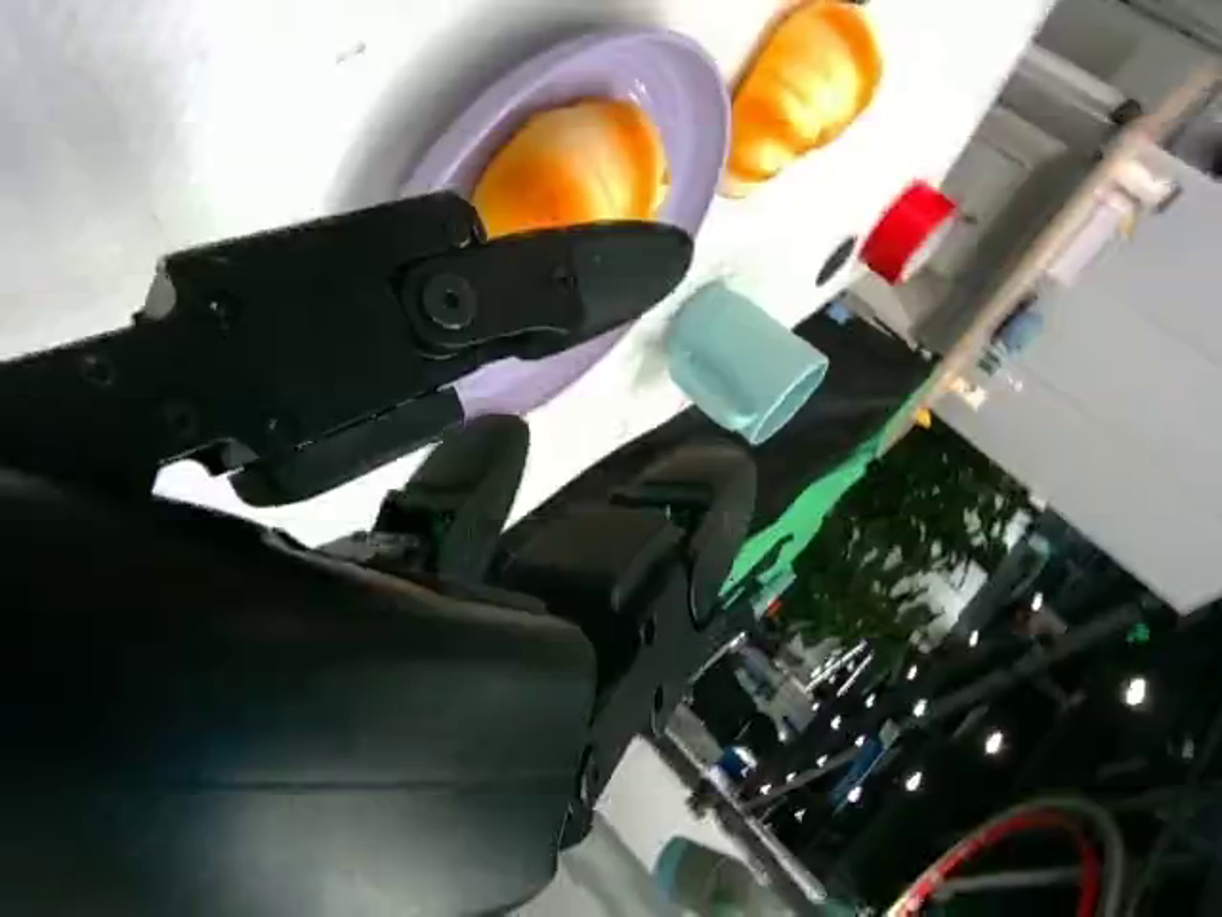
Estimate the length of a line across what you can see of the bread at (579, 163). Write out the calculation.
True size: about 7.0 cm
Edges: (481, 173), (661, 155)
Size in the image = sqrt((661 - 481)^2 + (173 - 155)^2) = 181 px
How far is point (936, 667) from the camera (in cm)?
448.9
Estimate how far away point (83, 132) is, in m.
0.170
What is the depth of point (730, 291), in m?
0.523
